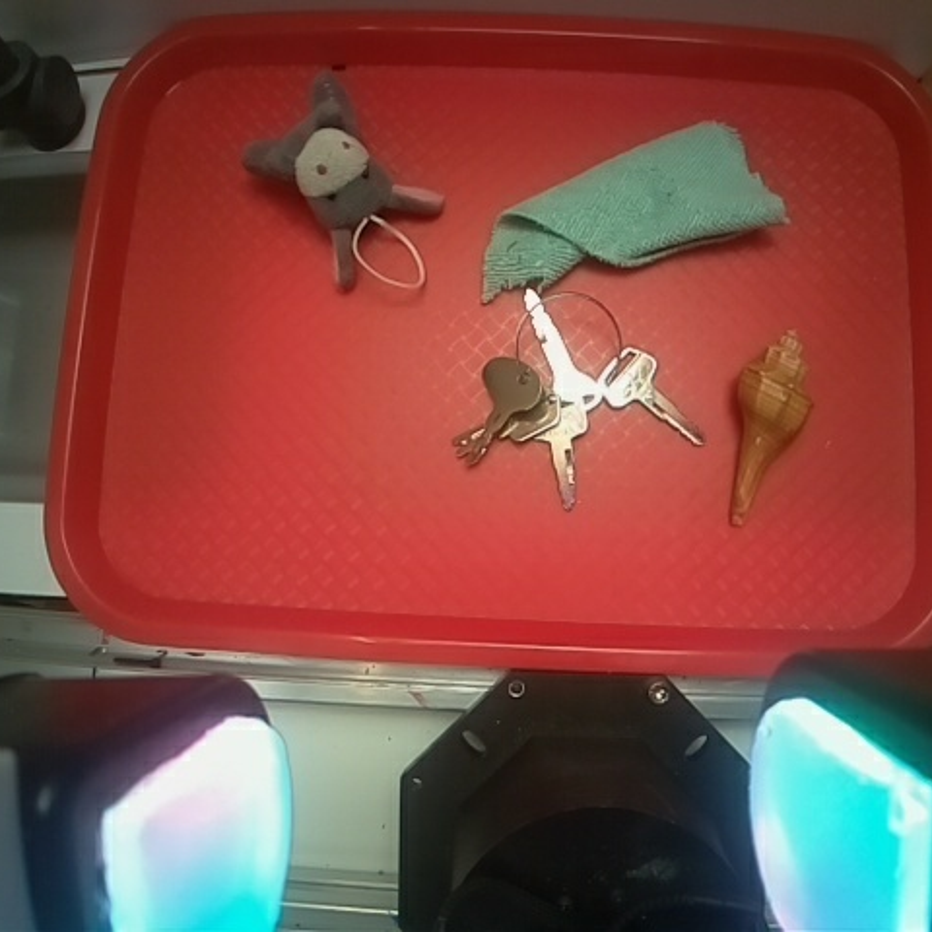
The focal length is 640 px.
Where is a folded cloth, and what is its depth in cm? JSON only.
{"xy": [639, 206], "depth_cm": 30.1}
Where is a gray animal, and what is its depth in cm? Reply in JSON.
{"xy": [340, 175], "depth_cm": 26.9}
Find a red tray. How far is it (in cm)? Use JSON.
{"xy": [263, 527], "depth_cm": 29.9}
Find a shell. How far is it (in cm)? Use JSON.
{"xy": [765, 426], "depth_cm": 28.7}
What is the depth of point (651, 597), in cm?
29.3
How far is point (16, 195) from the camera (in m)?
0.328
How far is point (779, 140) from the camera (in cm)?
31.1
